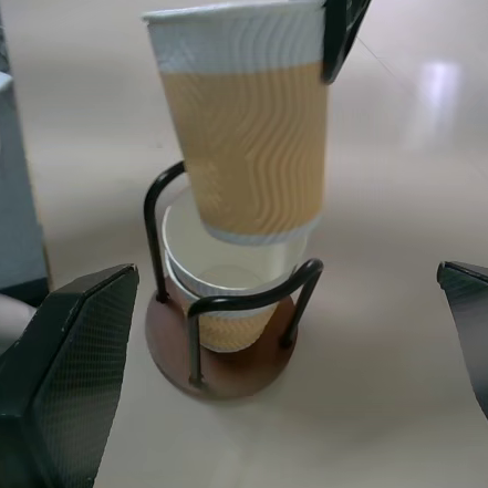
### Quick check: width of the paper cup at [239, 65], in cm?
5.8

